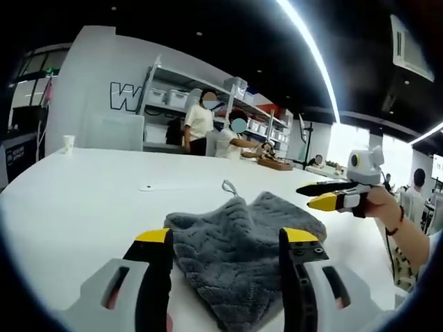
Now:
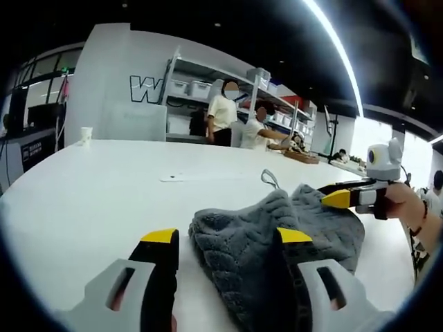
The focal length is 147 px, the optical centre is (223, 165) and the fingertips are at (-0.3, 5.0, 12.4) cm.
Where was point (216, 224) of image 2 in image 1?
[182, 224]
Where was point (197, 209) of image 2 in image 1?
[168, 212]
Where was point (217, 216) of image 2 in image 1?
[183, 218]
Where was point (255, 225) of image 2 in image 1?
[216, 226]
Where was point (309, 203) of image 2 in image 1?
[269, 207]
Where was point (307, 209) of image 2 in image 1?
[267, 213]
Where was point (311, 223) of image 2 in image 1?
[268, 224]
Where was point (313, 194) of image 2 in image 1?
[274, 200]
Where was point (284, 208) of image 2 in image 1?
[239, 212]
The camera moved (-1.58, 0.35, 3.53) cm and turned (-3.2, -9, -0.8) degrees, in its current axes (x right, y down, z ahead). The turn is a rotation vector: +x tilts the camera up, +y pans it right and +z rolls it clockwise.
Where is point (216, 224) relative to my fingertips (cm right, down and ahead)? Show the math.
Same point in image 1: (182, 224)
Lens distortion: too large to triangulate
Estimated depth ≈ 12.7 cm
Right of the camera ≈ -0.7 cm
Down from the camera ≈ 5.3 cm
Offset = (right, down, depth) − fingertips = (-0.7, 5.3, 12.7) − (-0.3, 5.0, 12.4) = (-0.4, 0.3, 0.3) cm
Between the fingers? yes
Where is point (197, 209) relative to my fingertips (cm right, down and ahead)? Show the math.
Same point in image 1: (168, 212)
Lens distortion: small
Corrected for the turn = (168, 212) rotated by (3.2, 9, 0.8) degrees = (193, 201)
Parallax in y = 201 − 209 = -8 px, too small to triangulate
Estimated depth ≈ 22.9 cm
Right of the camera ≈ -4.2 cm
Down from the camera ≈ 7.1 cm
Offset = (right, down, depth) − fingertips = (-4.2, 7.1, 22.9) − (-0.3, 5.0, 12.4) = (-3.9, 2.1, 10.5) cm
Between the fingers? no
